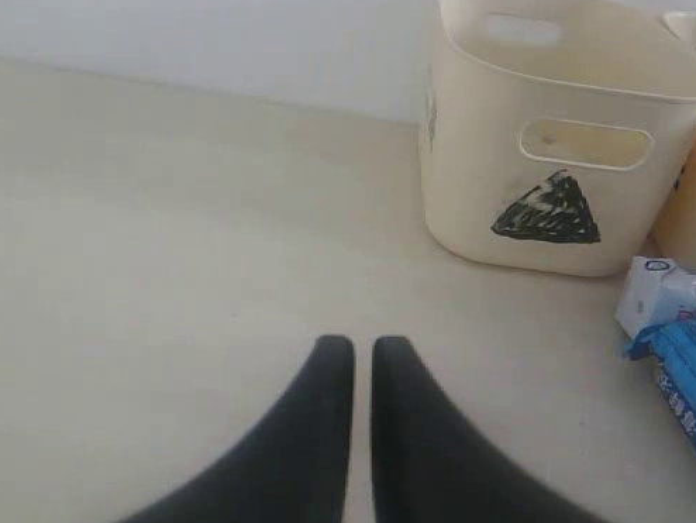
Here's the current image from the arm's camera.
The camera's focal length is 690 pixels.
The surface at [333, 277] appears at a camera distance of 15 inches.
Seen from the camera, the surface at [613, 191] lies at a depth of 14 inches.
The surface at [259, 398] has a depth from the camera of 12 inches.
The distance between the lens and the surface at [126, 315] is 14 inches.
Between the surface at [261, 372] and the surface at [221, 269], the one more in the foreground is the surface at [261, 372].
